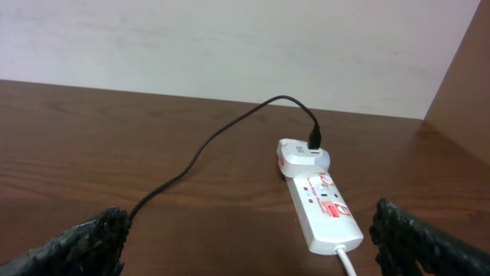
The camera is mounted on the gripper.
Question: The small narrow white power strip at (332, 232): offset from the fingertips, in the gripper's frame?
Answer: right: 3.9 in; down: 5.4 in; forward: 5.2 in

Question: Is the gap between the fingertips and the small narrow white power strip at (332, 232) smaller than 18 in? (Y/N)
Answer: Y

